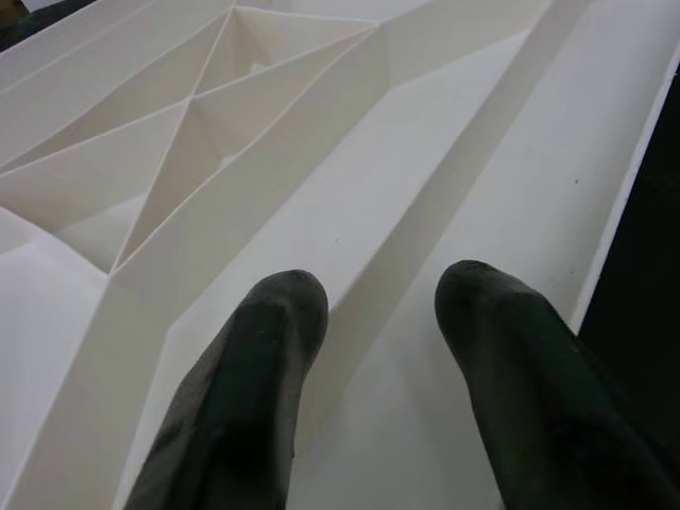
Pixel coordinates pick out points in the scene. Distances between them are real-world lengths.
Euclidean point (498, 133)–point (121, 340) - 0.153 m.
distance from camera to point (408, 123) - 0.197 m.
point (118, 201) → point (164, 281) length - 0.071 m.
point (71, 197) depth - 0.193 m.
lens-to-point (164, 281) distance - 0.153 m.
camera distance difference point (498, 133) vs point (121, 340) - 0.029 m.
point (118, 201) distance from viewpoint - 0.201 m.
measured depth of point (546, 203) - 0.146 m.
